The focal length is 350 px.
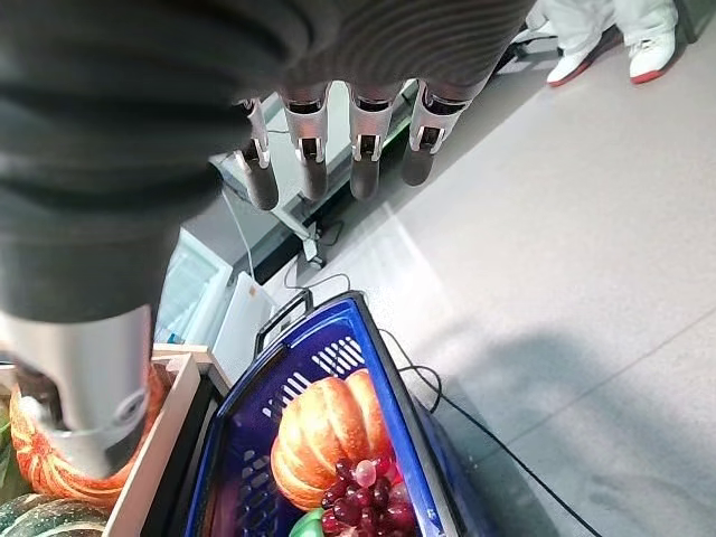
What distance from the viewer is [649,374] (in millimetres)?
527

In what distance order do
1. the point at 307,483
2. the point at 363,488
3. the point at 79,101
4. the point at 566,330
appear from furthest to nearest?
the point at 566,330 → the point at 307,483 → the point at 363,488 → the point at 79,101

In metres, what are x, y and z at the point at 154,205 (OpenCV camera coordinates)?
(-0.030, -0.013, 0.058)

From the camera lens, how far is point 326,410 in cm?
46.3

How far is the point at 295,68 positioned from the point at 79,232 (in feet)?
0.168

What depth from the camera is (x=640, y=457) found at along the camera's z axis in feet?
1.550

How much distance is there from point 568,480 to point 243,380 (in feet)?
1.673

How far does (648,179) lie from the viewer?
0.736m

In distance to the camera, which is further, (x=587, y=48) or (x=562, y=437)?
(x=587, y=48)

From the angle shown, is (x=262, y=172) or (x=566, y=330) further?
(x=566, y=330)

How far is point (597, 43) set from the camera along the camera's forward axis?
1.112 metres

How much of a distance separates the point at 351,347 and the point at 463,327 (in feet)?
1.157

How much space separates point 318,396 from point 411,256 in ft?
2.419

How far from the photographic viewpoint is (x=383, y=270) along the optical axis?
1187 millimetres

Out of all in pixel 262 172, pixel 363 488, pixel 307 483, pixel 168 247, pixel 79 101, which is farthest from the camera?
pixel 307 483

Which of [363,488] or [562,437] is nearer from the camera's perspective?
[363,488]

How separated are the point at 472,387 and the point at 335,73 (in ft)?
2.343

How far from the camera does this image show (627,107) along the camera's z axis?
89.9cm

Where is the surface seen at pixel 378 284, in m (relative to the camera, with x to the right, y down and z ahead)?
(0.127, 0.001, 1.151)

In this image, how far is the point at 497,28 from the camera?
2.88 inches

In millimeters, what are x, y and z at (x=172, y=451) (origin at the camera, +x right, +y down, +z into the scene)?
(-221, 222, 472)

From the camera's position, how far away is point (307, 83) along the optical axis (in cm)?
8.3

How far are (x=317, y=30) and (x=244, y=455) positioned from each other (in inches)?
22.81
